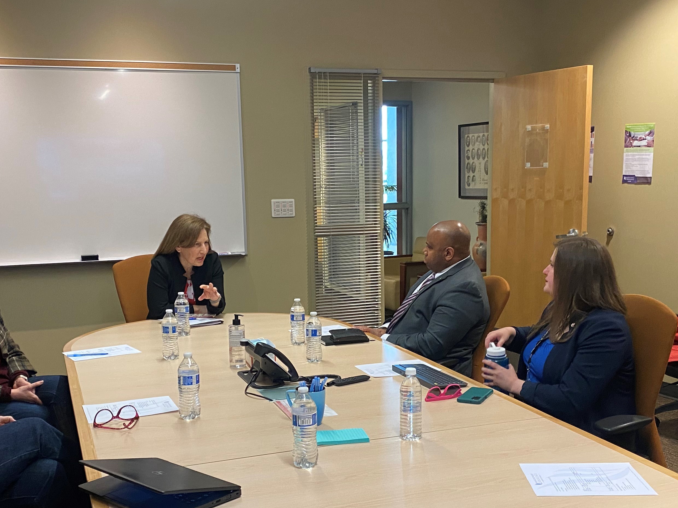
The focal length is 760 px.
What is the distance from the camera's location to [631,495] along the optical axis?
5.37 ft

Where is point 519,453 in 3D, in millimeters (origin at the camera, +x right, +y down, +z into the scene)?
(464, 514, 1904)

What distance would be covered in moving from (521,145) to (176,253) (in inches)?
107

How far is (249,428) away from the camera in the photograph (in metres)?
2.16

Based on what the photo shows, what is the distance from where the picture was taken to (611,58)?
17.2 ft

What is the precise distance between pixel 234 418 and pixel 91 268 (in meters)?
2.89

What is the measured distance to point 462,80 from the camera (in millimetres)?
5693

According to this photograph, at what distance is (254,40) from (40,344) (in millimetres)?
2378

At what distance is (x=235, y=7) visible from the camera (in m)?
5.02

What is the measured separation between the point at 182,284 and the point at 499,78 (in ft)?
9.65

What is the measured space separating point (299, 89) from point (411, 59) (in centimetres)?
87

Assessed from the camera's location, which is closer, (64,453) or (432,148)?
(64,453)

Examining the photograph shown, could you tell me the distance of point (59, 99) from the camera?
15.4ft

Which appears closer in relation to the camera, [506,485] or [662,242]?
[506,485]

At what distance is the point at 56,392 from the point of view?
3.46 m

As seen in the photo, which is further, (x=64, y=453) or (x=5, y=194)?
(x=5, y=194)

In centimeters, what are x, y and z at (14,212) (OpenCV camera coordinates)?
(-196, -25, 464)

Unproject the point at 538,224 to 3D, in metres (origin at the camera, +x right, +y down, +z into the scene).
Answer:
(1.43, -0.21, 5.44)

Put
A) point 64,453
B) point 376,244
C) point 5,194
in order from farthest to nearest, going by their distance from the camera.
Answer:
1. point 376,244
2. point 5,194
3. point 64,453

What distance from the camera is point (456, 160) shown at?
8204 mm

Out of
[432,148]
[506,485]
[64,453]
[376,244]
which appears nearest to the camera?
[506,485]

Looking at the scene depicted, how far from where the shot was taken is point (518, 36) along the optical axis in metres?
5.76

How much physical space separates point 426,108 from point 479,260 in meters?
2.51
